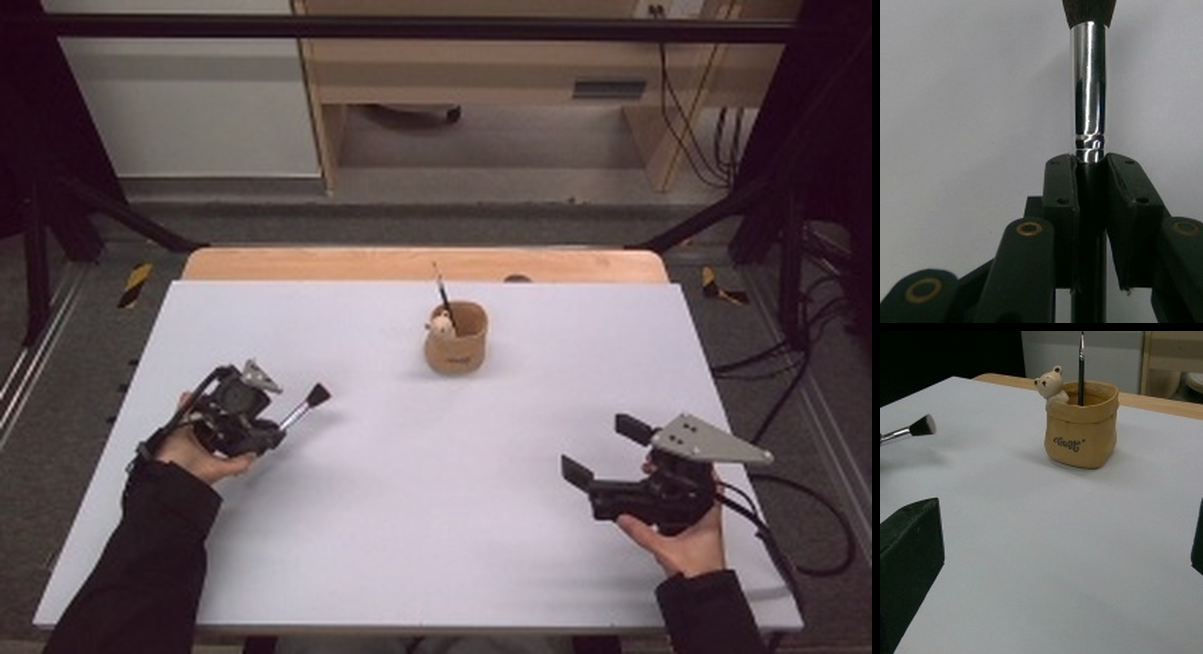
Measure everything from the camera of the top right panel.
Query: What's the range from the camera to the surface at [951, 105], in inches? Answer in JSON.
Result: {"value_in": 6.0}
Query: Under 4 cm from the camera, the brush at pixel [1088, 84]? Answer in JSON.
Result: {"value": false}
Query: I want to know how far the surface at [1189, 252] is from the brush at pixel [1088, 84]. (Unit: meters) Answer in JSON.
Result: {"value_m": 0.052}
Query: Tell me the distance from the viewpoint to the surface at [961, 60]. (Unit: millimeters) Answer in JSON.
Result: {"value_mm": 156}
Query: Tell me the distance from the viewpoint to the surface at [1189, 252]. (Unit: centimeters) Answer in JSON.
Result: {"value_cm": 5.9}
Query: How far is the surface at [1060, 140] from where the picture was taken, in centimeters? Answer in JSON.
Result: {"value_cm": 14.2}
